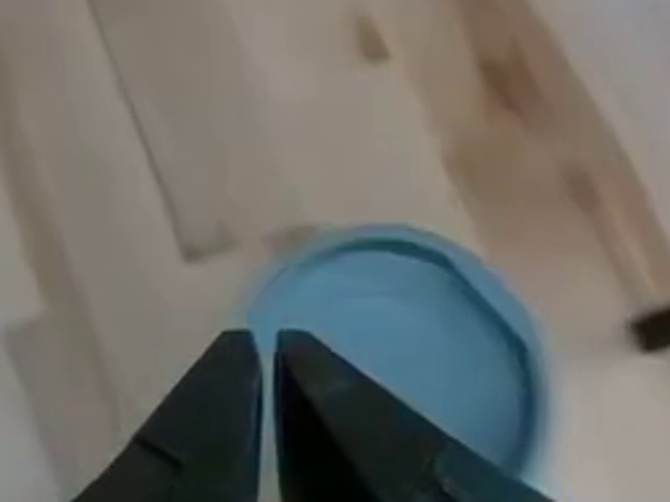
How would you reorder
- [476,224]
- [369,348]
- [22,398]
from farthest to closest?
[476,224], [22,398], [369,348]

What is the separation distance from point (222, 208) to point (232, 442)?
0.192m

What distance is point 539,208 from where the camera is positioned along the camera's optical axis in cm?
28.3

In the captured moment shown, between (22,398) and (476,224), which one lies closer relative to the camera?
(22,398)

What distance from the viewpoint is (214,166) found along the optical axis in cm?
26.7

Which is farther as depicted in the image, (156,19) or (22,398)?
(156,19)

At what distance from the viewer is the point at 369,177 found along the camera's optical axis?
27.5cm

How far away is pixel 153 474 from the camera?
0.224ft

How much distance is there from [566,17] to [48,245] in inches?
7.47

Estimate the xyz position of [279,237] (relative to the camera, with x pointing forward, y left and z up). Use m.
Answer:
(0.264, 0.018, 0.004)

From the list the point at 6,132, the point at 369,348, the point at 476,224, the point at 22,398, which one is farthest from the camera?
the point at 476,224

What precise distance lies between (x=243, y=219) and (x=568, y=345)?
0.104m

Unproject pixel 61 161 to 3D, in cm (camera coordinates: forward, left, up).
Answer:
(25.8, 8.5, 2.8)

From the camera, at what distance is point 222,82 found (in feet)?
0.904

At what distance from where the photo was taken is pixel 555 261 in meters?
0.278

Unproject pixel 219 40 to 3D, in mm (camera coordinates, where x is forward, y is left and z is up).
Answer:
(280, 38, 69)

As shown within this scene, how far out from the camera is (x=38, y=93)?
0.263m

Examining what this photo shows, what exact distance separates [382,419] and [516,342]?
101mm

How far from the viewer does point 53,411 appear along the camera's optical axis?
0.235 metres

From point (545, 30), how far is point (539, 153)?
46 mm

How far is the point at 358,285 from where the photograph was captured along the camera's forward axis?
0.576 feet

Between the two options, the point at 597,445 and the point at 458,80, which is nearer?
the point at 597,445
